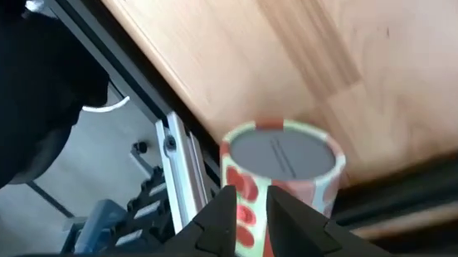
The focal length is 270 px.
- Checking alignment with the red-and-green can at (284,179): does the arm go left or right?
Options: right | left
- right
- tcp to the red-and-green can at (284,179) along the approach axis, how far
Options: 0.021 meters | 0.101 meters | 0.047 meters | 0.010 meters
- 0.010 meters
